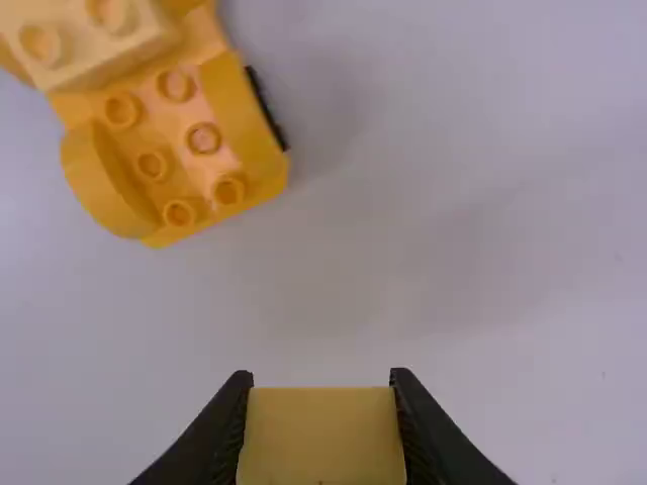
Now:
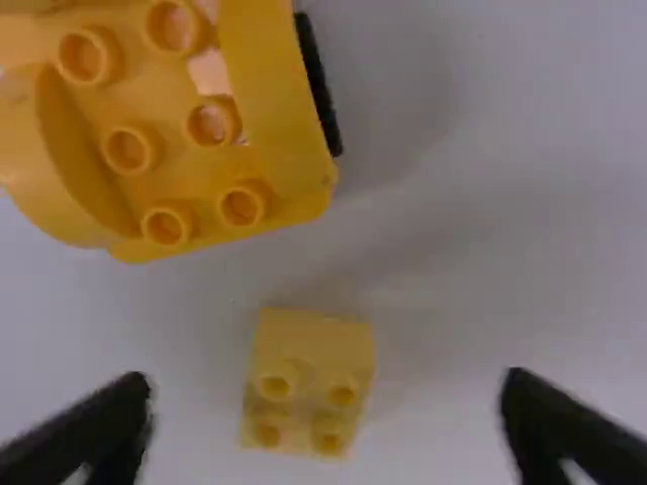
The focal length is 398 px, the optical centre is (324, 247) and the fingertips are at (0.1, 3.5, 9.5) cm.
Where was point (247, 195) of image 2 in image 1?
[230, 184]
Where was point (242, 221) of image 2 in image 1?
[229, 201]
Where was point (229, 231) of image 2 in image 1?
[223, 210]
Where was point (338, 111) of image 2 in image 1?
[283, 123]
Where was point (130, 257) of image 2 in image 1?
[158, 241]
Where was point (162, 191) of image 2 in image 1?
[174, 189]
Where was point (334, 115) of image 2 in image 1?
[281, 125]
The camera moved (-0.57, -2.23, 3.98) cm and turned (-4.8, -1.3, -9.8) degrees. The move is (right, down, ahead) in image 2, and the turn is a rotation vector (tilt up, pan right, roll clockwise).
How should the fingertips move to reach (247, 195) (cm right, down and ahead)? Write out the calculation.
In image 1: (230, 184)
Lens distortion: small
Corrected for the turn = (230, 184) rotated by (4.8, 1.3, 9.8) degrees = (253, 135)
Parallax in y = 135 − 195 = -60 px
Pixels from centre = 135 − 247 = -112 px
Depth = (focal length × move down − pixels from centre × move ahead) / parallax = (398 × (-2.23) − (-112) × 3.98) / (-60) = (-887.54 − (-445.76)) / (-60) = -441.78 / (-60) = 7.4 cm
Right of the camera = (x − centre x) × depth / focal length = (247 − 324) × 7.4 / 398 = -1.4 cm
Down from the camera = (y − centre y) × depth / focal length = (195 − 247) × 7.4 / 398 = -1.0 cm
From the fingertips = (right, down, depth) − fingertips = (-1.4, -1.0, 7.4) − (0.1, 3.5, 9.5) = (-1.5, -4.5, -2.1) cm
Would closing now pinch that exact spot? no
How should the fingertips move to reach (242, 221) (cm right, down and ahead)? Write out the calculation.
In image 1: (229, 201)
Lens distortion: small
Corrected for the turn = (229, 201) rotated by (4.8, 1.3, 9.8) degrees = (249, 152)
Parallax in y = 152 − 221 = -69 px
Pixels from centre = 152 − 247 = -95 px
Depth = (focal length × move down − pixels from centre × move ahead) / parallax = (398 × (-2.23) − (-95) × 3.98) / (-69) = (-887.54 − (-378.1)) / (-69) = -509.44 / (-69) = 7.4 cm
Right of the camera = (x − centre x) × depth / focal length = (242 − 324) × 7.4 / 398 = -1.5 cm
Down from the camera = (y − centre y) × depth / focal length = (221 − 247) × 7.4 / 398 = -0.5 cm
From the fingertips = (right, down, depth) − fingertips = (-1.5, -0.5, 7.4) − (0.1, 3.5, 9.5) = (-1.6, -4.0, -2.1) cm
Would closing now pinch that exact spot? no
